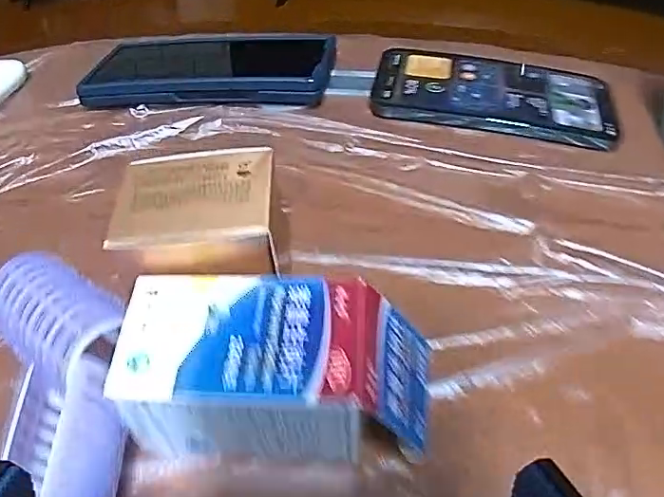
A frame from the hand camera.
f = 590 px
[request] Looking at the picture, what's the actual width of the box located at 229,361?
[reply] 5.8 centimetres.
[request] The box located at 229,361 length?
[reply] 10.5 centimetres.
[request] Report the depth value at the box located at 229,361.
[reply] 17.1 centimetres.
